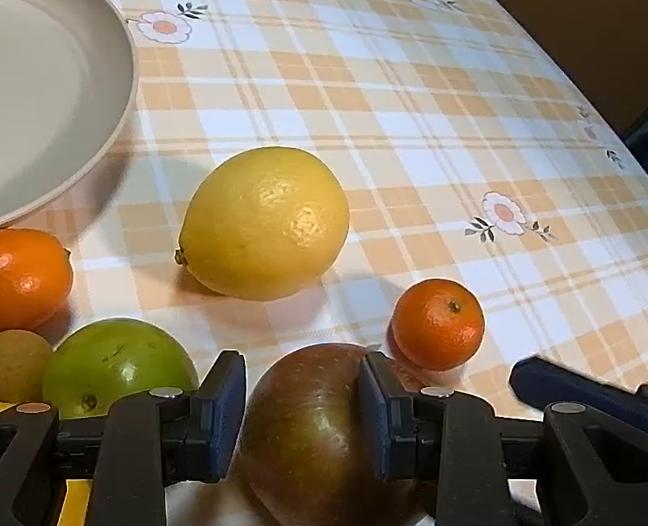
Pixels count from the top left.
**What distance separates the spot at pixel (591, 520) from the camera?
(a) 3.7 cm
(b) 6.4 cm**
b

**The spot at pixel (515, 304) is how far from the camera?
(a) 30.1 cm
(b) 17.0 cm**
a

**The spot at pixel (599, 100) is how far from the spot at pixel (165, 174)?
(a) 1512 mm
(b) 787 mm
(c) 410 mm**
b

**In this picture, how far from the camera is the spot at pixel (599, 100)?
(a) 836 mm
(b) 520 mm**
a

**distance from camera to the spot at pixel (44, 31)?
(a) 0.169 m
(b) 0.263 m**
b

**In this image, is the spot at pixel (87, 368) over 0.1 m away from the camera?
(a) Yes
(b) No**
a

